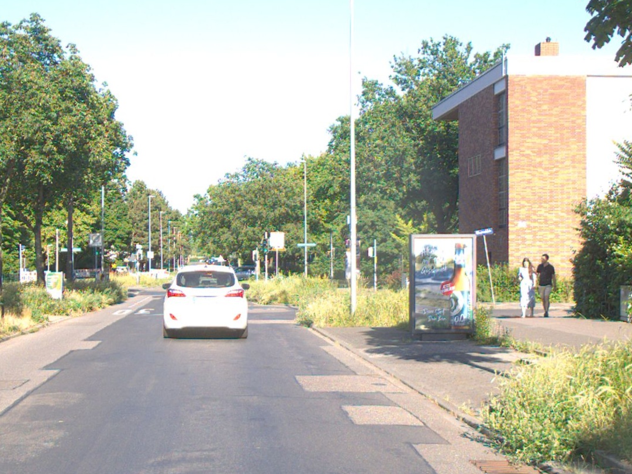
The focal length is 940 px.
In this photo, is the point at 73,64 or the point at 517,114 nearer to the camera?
the point at 73,64

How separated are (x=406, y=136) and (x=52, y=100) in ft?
97.5

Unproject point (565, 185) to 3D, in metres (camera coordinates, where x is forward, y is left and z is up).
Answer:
(43.17, -11.08, 2.18)

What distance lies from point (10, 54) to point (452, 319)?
1906 cm

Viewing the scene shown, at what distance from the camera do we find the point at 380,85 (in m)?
64.7

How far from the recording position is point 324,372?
46.0ft

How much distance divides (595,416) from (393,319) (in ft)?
50.0

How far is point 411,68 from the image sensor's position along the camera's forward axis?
61747 mm

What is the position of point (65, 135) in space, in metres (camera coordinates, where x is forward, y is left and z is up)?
(30.71, 8.25, 3.19)

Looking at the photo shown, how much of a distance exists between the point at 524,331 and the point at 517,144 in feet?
80.9

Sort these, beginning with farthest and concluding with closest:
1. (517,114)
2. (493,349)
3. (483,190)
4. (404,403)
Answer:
(483,190) → (517,114) → (493,349) → (404,403)

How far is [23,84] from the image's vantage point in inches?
1221

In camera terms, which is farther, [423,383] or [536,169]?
[536,169]

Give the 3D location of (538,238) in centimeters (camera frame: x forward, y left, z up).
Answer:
(4294, -989, -6)

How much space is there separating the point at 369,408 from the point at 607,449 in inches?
130

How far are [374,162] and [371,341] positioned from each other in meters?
45.5

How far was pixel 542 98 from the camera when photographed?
43086 millimetres

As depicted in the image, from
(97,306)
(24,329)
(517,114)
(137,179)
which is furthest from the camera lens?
(137,179)

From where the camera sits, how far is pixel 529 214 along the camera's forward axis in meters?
43.0

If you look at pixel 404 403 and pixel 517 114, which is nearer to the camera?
pixel 404 403

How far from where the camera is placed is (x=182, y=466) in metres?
7.32

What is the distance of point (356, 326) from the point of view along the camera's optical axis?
23164mm

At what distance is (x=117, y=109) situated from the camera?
41805 mm
